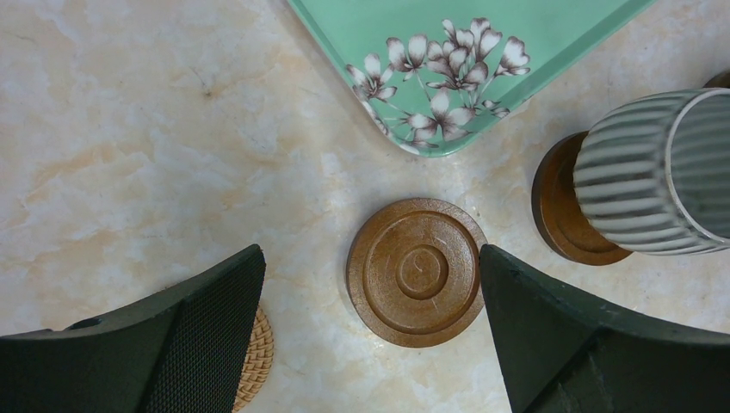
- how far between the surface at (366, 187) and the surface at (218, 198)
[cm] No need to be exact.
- approx. 10 centimetres
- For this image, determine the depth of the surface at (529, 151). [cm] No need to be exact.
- approx. 29 centimetres
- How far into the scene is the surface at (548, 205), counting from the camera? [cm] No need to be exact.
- approx. 29 centimetres
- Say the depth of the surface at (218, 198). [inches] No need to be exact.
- approx. 10 inches
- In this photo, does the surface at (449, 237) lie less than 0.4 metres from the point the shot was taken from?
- yes
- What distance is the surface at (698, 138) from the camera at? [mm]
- approx. 233 millimetres
